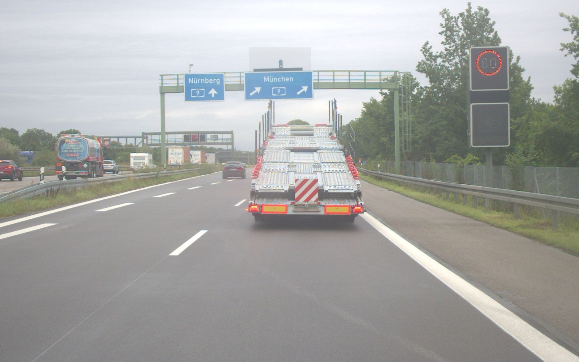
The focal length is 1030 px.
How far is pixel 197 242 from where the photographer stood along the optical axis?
19123mm

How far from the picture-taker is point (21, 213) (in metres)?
27.3

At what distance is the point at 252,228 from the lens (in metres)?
23.2

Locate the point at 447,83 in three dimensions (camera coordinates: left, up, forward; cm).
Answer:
(-1018, 595, 6584)

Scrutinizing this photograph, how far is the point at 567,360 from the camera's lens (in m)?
8.07

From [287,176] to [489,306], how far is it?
13.3 m

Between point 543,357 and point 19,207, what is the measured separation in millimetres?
21196

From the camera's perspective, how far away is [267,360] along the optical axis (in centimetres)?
799

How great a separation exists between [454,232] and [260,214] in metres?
4.42

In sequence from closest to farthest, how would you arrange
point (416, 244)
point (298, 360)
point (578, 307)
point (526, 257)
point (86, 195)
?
point (298, 360), point (578, 307), point (526, 257), point (416, 244), point (86, 195)

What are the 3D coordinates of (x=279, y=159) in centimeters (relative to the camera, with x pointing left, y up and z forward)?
(22, 45, 2691)

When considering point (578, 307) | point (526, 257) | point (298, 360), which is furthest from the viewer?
point (526, 257)

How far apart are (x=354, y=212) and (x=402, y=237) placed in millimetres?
1306

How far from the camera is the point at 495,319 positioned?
10.2m

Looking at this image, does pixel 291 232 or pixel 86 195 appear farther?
pixel 86 195

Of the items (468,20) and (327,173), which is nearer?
(327,173)

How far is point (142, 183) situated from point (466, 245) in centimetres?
3707

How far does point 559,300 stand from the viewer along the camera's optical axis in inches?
461

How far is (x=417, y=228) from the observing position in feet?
78.5

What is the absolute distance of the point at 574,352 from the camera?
8.44 m

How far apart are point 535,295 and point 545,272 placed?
8.30ft

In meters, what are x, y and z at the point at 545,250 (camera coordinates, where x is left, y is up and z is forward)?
(-4.63, -1.30, 18.55)

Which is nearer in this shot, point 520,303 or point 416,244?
point 520,303
